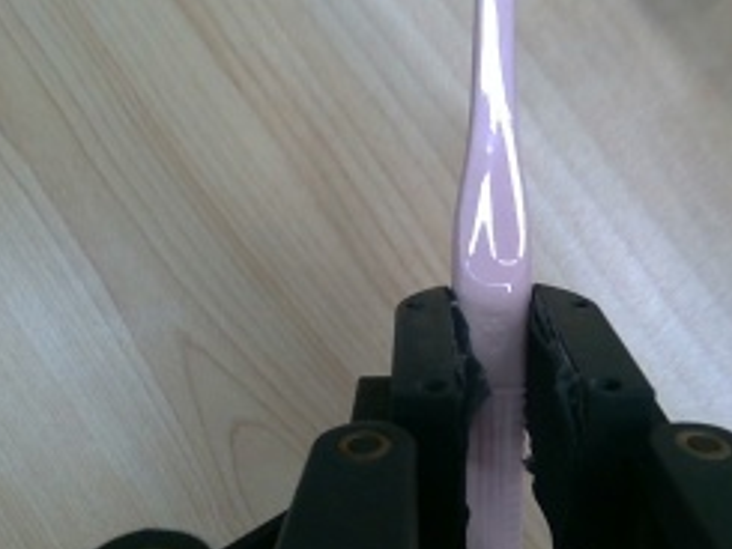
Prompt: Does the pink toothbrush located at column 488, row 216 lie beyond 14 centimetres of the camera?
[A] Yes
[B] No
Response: [B] No

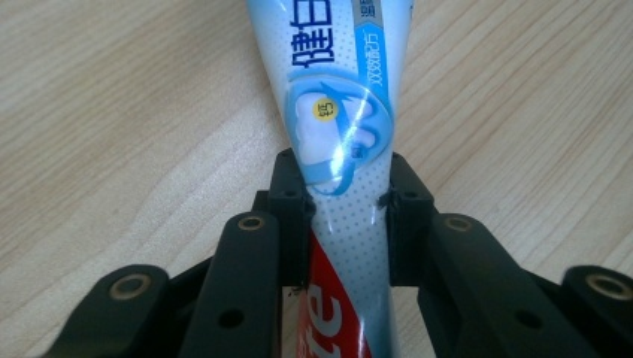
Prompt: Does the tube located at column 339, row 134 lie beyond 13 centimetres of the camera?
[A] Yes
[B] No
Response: [B] No

